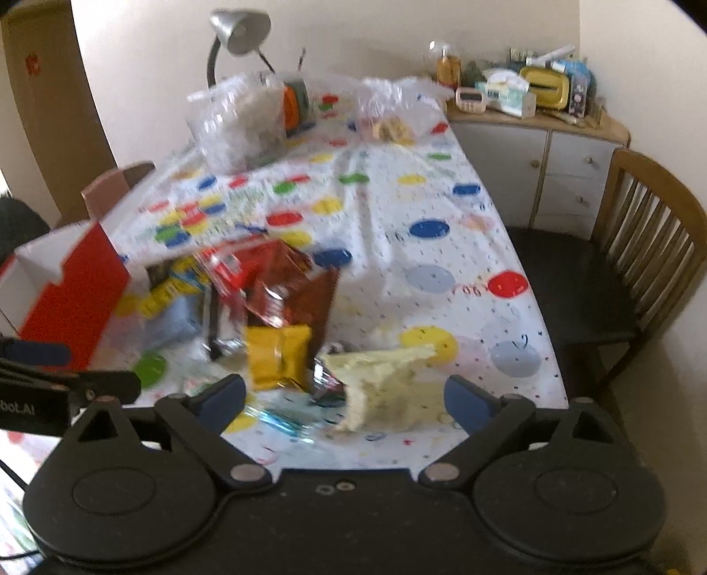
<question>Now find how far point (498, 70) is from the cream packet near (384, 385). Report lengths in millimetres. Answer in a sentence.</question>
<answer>The Euclidean distance from the cream packet near (384, 385) to point (498, 70) measures 896mm.</answer>
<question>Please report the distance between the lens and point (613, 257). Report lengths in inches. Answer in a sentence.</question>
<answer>The camera is separated from point (613, 257) by 27.9in.</answer>
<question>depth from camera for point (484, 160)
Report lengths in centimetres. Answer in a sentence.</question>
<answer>The camera sees point (484, 160) at a depth of 72.0cm.</answer>
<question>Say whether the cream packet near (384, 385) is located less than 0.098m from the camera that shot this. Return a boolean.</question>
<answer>false</answer>
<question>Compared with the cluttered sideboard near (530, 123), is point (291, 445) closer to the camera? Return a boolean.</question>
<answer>true</answer>
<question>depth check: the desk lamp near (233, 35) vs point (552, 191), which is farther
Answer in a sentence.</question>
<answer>Ranking the desk lamp near (233, 35) and point (552, 191) by depth, the farther comes out as point (552, 191).</answer>
